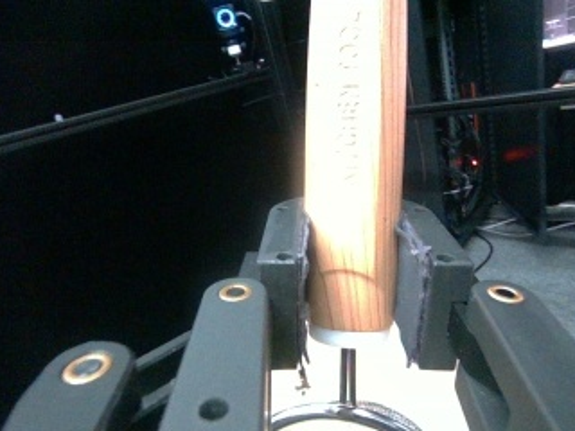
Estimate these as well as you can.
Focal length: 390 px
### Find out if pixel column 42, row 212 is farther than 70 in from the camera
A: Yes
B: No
B

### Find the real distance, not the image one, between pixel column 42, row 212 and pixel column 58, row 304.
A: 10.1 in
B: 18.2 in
A

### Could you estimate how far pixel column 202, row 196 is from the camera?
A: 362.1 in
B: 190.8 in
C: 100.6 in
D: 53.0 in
D

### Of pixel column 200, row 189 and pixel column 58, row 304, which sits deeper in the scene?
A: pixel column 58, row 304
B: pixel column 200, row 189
B

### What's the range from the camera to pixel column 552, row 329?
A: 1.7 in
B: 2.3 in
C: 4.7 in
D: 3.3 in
B

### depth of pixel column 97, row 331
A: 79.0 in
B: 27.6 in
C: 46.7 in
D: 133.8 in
C

